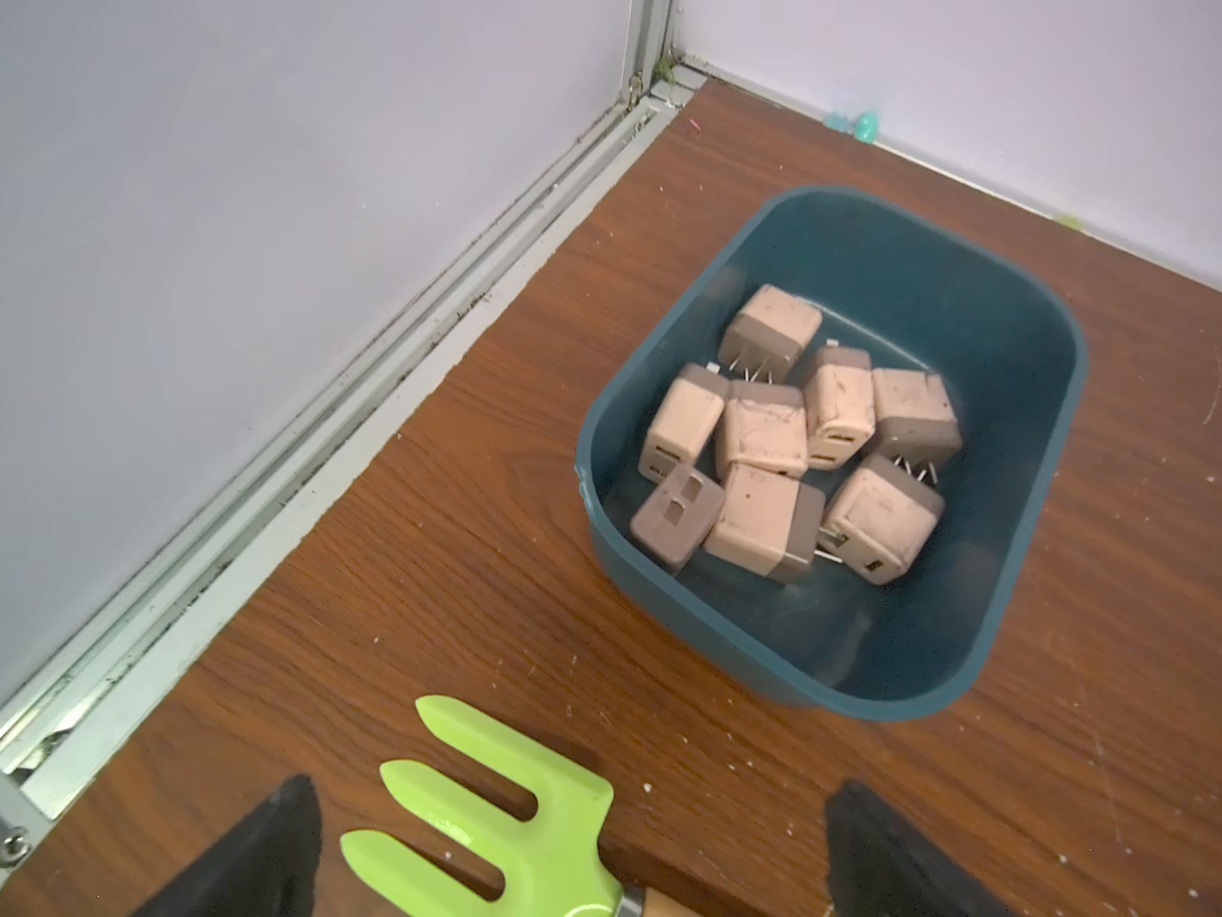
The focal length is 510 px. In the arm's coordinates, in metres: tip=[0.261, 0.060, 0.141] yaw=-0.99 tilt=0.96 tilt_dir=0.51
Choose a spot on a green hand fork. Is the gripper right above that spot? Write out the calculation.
Green hand fork: pixel (505, 819)
Spot straight below the gripper: (534, 771)
Error right in the picture: about -0.011 m
Error up in the picture: about -0.015 m
Picture right, in the arm's axes = (cos(yaw), sin(yaw)) = (cos(-0.99), sin(-0.99)) = (0.549, -0.836)
Picture up, in the arm's axes = (-sin(yaw), cos(yaw)) = (0.836, 0.549)
Move = error right * picture right + error up * picture up = -0.011 * (0.549, -0.836) + (-0.015) * (0.836, 0.549) = (-0.019, 0.001) m
Goal = tip + move = (0.261, 0.060) + (-0.019, 0.001) = (0.242, 0.061) m
Distance to move = sqrt((-0.019)^2 + 0.001^2) = 0.019 m
Lined up (within 0.02 m)? 0.019 < 0.02, so yes
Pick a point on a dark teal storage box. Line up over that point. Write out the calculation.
Dark teal storage box: pixel (1013, 554)
Spot straight below the gripper: (534, 771)
Error right in the picture: about 0.175 m
Error up in the picture: about 0.066 m
Picture right, in the arm's axes = (cos(yaw), sin(yaw)) = (cos(-0.99), sin(-0.99)) = (0.549, -0.836)
Picture up, in the arm's axes = (-sin(yaw), cos(yaw)) = (0.836, 0.549)
Move = error right * picture right + error up * picture up = 0.175 * (0.549, -0.836) + 0.066 * (0.836, 0.549) = (0.151, -0.110) m
Goal = tip + move = (0.261, 0.060) + (0.151, -0.110) = (0.412, -0.050) m
Distance to move = sqrt(0.151^2 + (-0.110)^2) = 0.187 m
Lined up before moving (within 0.02 m)? 0.187 >= 0.02, so no
